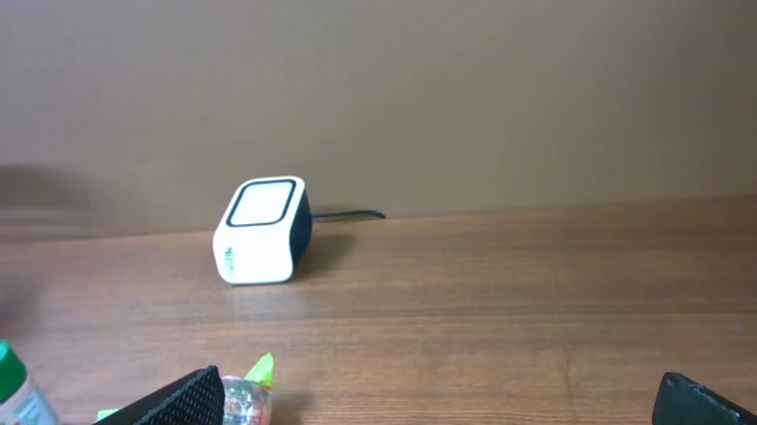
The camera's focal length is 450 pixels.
In the pointing direction, the distance still to close between the jaws and the bottle is 146 mm.
Horizontally, the bottle is offset from the gripper to the left.
In the wrist view, the vertical jog that puts the tool tip in line with the bottle is 170 mm down.
